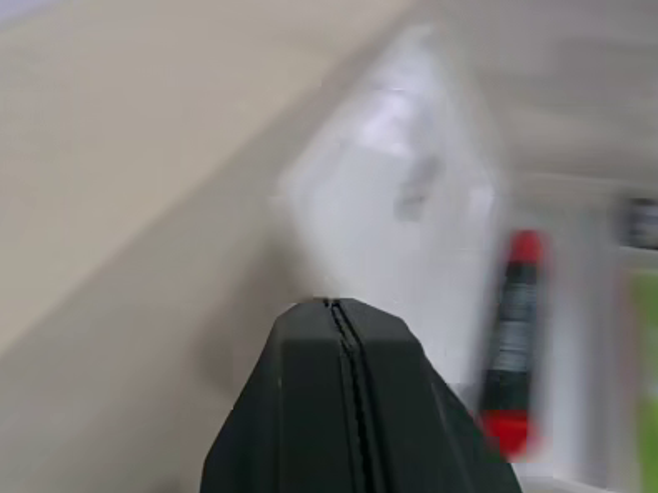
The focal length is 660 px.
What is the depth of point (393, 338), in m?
0.08
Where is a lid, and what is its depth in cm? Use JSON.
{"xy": [392, 200], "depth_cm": 20.4}
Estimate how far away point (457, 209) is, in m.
0.25
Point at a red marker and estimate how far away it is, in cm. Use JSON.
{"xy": [510, 360], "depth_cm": 20.9}
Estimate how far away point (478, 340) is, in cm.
22.1
